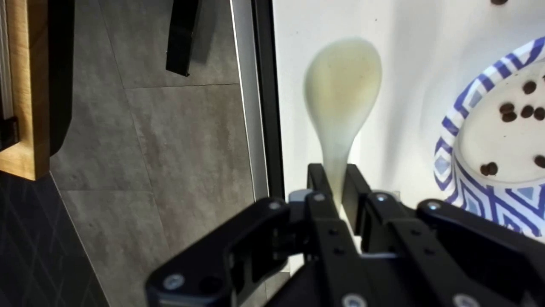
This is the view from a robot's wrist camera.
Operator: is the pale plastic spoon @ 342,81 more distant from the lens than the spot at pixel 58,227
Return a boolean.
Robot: False
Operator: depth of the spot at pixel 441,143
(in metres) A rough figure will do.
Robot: 0.22 metres.
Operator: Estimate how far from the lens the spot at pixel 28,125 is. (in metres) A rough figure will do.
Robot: 0.40 metres.
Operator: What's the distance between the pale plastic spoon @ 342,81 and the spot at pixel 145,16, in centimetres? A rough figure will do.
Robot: 111 centimetres.
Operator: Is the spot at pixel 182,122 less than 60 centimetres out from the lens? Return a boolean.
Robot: False
